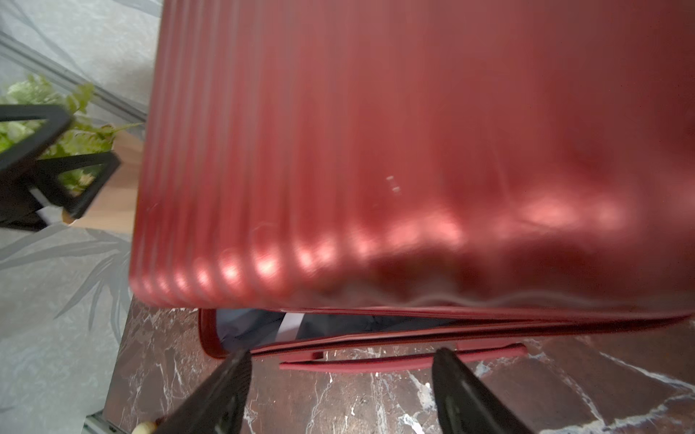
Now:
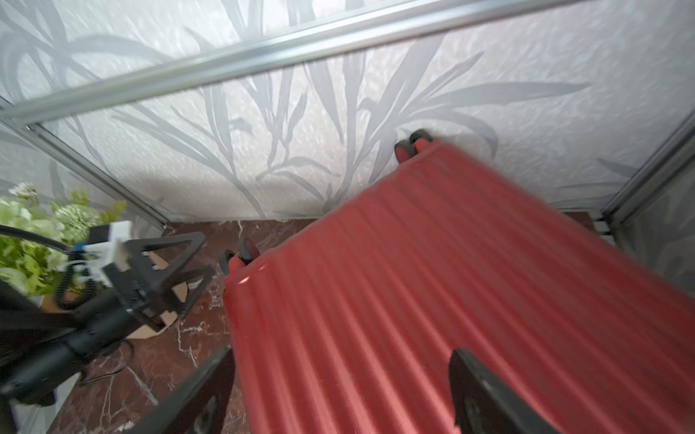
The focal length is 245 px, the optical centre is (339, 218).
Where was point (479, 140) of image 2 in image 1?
out of view
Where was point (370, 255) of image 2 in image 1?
out of view
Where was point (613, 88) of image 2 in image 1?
out of view
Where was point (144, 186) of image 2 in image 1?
[130, 87]
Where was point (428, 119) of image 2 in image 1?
out of view
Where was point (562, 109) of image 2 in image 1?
out of view
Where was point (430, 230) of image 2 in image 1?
out of view
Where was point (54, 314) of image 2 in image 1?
moved
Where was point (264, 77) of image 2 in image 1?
out of view
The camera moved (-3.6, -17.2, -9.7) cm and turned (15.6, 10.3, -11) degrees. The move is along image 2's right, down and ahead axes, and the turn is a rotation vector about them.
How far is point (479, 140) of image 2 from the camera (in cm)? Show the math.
Match in image 1: out of view, so can't triangulate
Estimated depth: about 43.0 cm
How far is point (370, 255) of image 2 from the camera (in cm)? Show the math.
Match in image 1: out of view, so can't triangulate
Estimated depth: about 28.9 cm
